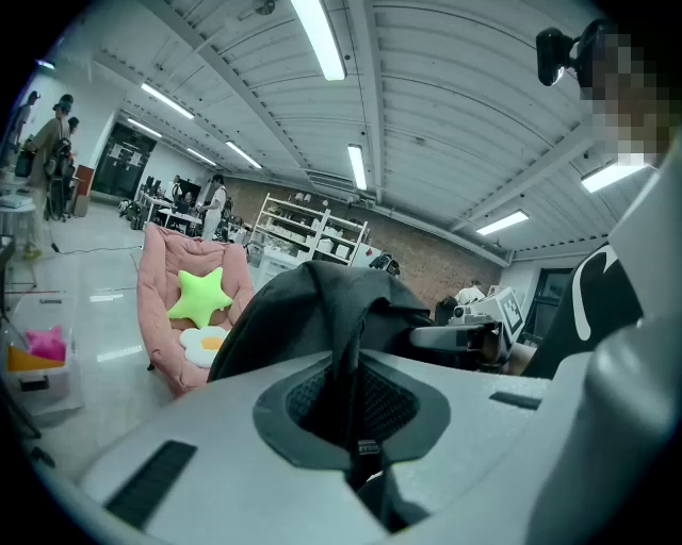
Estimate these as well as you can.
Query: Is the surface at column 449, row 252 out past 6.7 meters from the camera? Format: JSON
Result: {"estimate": false}
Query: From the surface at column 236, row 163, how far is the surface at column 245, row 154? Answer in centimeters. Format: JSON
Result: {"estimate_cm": 197.3}
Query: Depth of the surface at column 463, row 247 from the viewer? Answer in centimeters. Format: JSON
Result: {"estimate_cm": 378.6}
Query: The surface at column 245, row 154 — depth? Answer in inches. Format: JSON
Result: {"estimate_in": 122.7}
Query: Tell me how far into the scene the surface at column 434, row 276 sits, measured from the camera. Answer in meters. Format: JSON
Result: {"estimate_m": 3.884}
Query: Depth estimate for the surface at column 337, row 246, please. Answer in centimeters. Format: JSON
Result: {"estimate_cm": 394.4}
